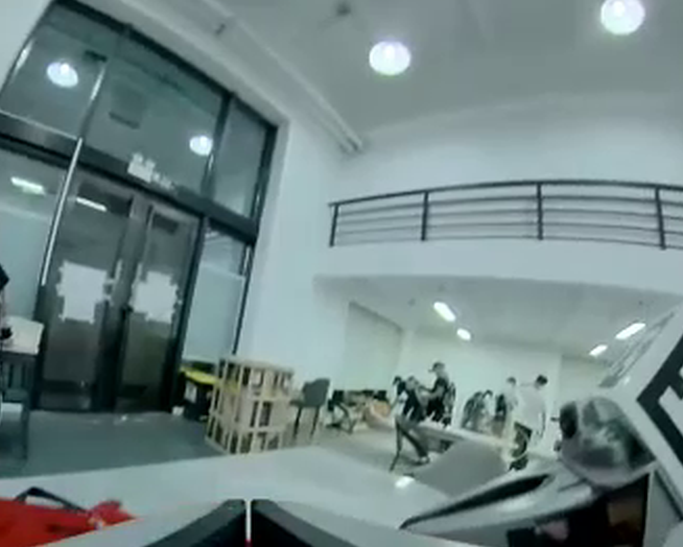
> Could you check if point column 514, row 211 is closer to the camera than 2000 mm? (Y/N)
N
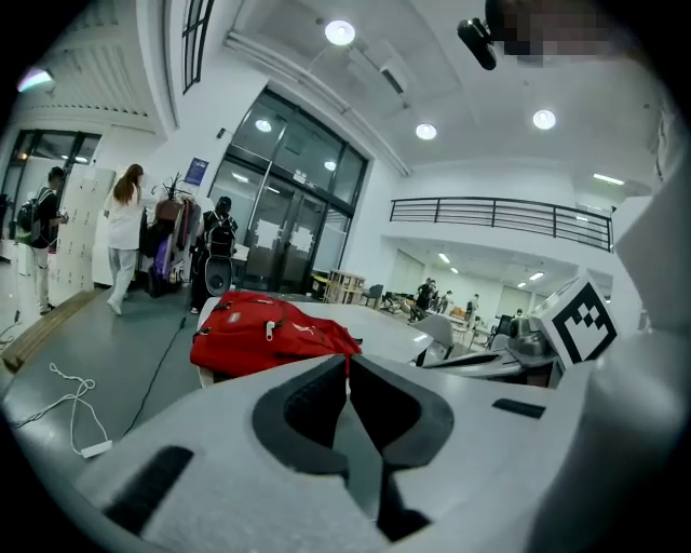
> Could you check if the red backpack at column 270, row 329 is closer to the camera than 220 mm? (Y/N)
N
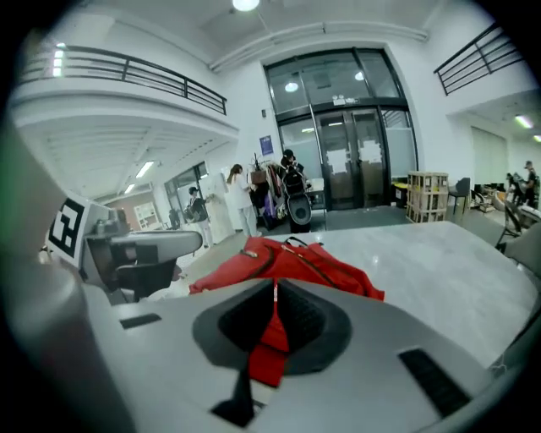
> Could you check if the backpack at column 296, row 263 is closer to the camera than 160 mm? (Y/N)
N
